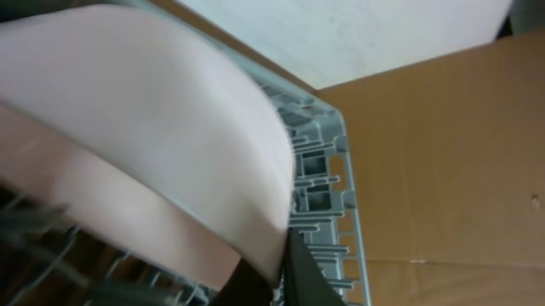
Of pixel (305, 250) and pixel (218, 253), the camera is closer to pixel (305, 250).
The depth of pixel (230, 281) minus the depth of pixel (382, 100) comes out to -54.8 cm.
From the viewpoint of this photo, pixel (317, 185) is 47.6 cm away.
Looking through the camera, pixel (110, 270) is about 20.3 cm away.
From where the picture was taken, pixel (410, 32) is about 45.8 cm away.
